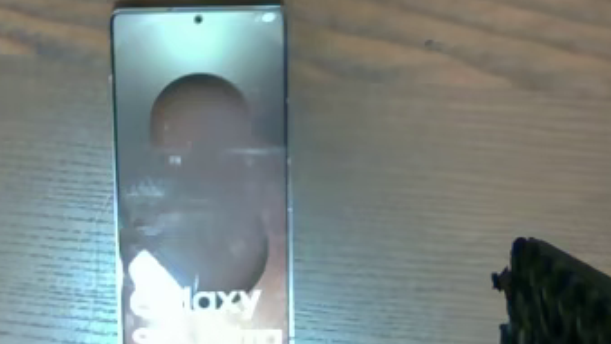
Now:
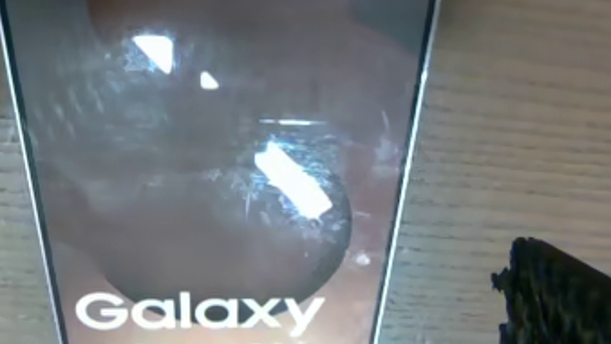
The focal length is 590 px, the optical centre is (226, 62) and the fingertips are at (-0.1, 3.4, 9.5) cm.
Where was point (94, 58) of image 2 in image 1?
[151, 159]
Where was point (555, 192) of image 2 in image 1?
[376, 234]
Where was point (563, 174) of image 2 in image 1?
[376, 223]
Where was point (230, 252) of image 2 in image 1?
[208, 262]
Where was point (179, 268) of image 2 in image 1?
[183, 273]
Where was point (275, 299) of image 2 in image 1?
[234, 291]
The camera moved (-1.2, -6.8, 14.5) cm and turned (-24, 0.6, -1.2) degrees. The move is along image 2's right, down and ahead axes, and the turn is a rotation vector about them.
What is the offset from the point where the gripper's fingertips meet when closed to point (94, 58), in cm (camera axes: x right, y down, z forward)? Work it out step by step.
Match in image 1: (151, 159)
Lens distortion: small
Without the rotation = (151, 159) rotated by (24, -0.6, 1.2) degrees = (144, -94)
Shift in y = -94 - 58 = -152 px
Pixels from centre = -94 - 62 = -156 px
Depth = (focal length * move down - pixels from centre * move ahead) / shift = (590 * (-6.8) - (-156) * 14.5) / (-152) = (-4012 - (-2262)) / (-152) = -1750 / (-152) = 11.5 cm
Right of the camera = (x - centre x) * depth / focal length = (94 - 226) * 11.5 / 590 = -2.6 cm
Down from the camera = (y - centre y) * depth / focal length = (58 - 62) * 11.5 / 590 = -0.1 cm
Offset = (right, down, depth) - fingertips = (-2.6, -0.1, 11.5) - (-0.1, 3.4, 9.5) = (-2.5, -3.5, 2.0) cm
Would closing now pinch that exact spot? no
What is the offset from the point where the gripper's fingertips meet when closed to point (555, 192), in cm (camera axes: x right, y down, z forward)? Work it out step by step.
Match in image 1: (376, 234)
Lens distortion: small
Without the rotation = (376, 234) rotated by (24, -0.6, 1.2) degrees = (364, -15)
Shift in y = -15 - 192 = -207 px
Pixels from centre = -15 - 62 = -77 px
Depth = (focal length * move down - pixels from centre * move ahead) / shift = (590 * (-6.8) - (-77) * 14.5) / (-207) = (-4012 - (-1116.5)) / (-207) = -2895.5 / (-207) = 14.0 cm
Right of the camera = (x - centre x) * depth / focal length = (555 - 226) * 14.0 / 590 = 7.8 cm
Down from the camera = (y - centre y) * depth / focal length = (192 - 62) * 14.0 / 590 = 3.1 cm
Offset = (right, down, depth) - fingertips = (7.8, 3.1, 14.0) - (-0.1, 3.4, 9.5) = (7.9, -0.3, 4.5) cm
Would closing now pinch that exact spot? no
